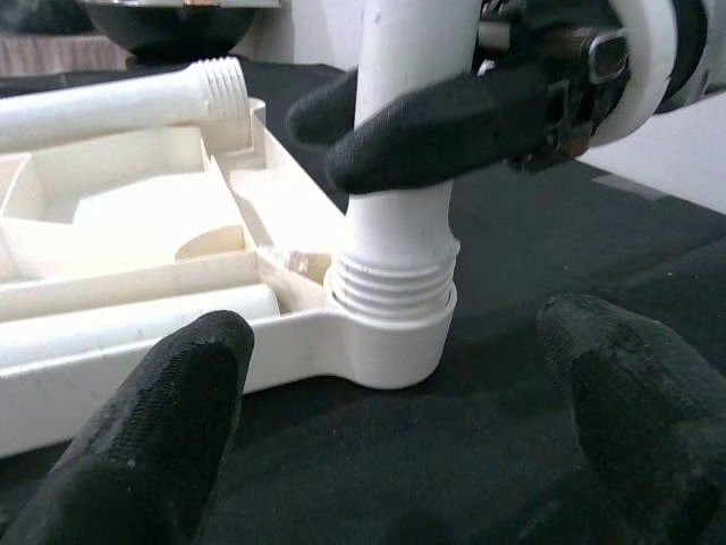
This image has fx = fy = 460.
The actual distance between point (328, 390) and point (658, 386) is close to 150mm.
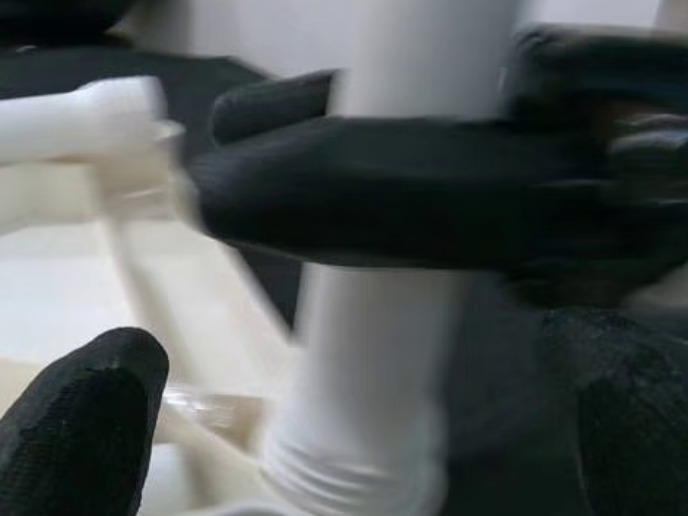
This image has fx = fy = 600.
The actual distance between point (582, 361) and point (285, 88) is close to 100mm.
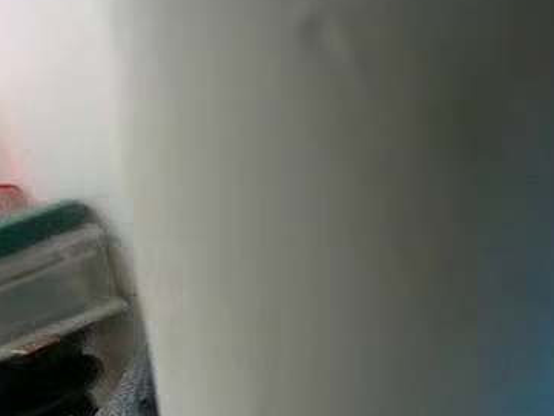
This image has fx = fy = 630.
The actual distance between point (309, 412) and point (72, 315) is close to 986mm.
